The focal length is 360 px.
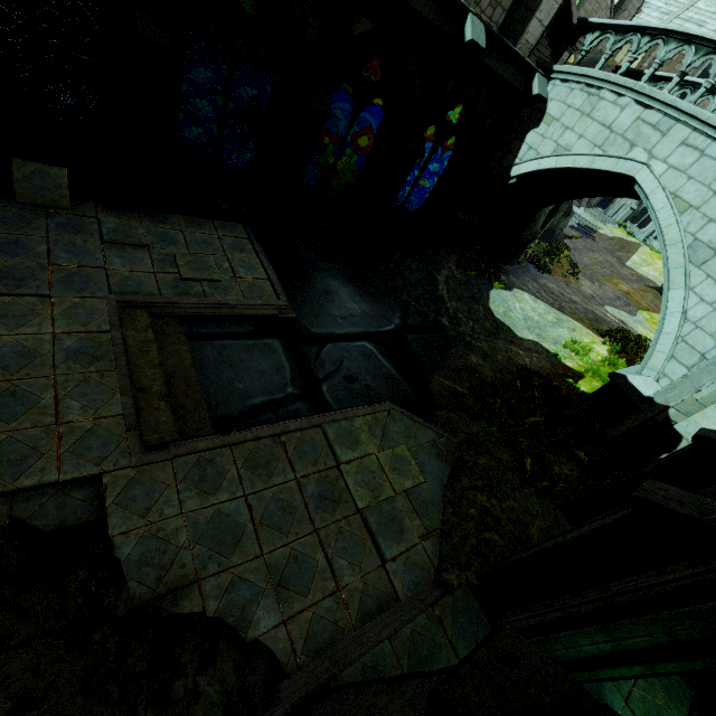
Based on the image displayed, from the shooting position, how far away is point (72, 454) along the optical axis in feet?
14.6

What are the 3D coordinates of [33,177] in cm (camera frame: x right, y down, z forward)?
(-609, -339, 671)

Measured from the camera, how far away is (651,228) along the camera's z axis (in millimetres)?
38156

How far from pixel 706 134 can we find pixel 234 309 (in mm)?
11237

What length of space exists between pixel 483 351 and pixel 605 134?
21.6ft

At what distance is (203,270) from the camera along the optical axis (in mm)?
7637

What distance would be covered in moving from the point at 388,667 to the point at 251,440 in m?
3.42

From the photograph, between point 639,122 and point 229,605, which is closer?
point 229,605

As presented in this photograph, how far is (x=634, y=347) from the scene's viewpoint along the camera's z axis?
1359 cm

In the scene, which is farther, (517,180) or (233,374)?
(517,180)

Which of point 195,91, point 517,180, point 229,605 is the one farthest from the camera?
point 195,91

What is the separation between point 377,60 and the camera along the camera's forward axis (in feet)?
76.5

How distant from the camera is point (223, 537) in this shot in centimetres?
460

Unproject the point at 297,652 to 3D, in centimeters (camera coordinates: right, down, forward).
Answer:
(-70, 340, 413)

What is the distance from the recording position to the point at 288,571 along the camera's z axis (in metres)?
4.68

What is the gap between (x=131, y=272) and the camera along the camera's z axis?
6.82m

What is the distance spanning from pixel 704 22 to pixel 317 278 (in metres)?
50.3

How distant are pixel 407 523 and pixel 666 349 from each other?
317 inches

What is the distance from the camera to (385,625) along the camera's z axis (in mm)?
4648

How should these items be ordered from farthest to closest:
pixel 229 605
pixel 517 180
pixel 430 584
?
pixel 517 180, pixel 430 584, pixel 229 605

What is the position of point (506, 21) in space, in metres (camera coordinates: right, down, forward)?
(4.69, -10.65, 11.34)

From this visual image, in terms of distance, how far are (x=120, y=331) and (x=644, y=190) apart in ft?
39.8

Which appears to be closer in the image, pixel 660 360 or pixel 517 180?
pixel 660 360
